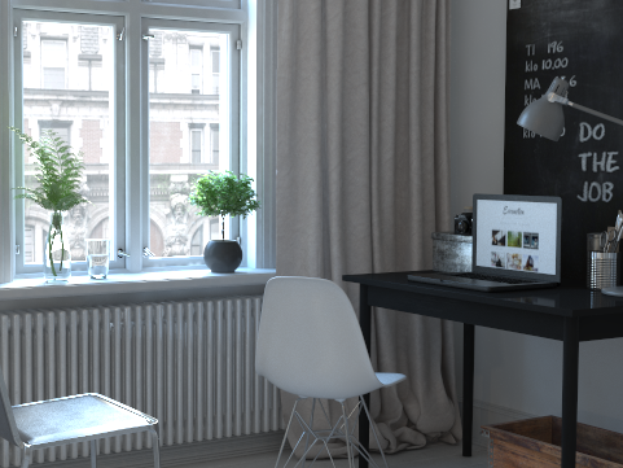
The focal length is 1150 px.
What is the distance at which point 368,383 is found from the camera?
376 centimetres

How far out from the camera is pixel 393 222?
4.74m

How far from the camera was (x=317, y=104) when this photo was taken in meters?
4.51

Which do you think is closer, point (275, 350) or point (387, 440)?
point (275, 350)

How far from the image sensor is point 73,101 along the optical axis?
4.34 metres

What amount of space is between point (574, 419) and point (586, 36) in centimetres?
152

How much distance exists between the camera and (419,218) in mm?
4745

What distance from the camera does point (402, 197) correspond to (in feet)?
15.8

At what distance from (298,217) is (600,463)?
5.06ft

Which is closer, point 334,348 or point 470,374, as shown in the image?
point 334,348

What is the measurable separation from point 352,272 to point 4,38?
1643 millimetres

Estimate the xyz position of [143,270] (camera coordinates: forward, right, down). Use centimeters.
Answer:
(449, -66, 14)

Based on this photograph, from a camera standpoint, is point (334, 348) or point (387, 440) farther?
point (387, 440)

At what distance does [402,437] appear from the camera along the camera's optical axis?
4.79 meters

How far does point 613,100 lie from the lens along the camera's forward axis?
13.8 ft

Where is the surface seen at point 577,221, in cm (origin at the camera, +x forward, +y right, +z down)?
(438, 99, -5)

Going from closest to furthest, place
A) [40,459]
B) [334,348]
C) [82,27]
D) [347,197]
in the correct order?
1. [334,348]
2. [40,459]
3. [82,27]
4. [347,197]

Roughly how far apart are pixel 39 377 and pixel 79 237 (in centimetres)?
61

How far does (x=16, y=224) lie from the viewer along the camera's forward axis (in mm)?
4214

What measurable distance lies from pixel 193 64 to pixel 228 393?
4.35 feet

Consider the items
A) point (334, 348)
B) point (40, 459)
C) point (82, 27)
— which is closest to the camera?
point (334, 348)

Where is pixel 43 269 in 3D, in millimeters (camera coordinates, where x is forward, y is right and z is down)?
(4112, -973, 127)

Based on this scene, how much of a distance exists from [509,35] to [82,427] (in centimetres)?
244
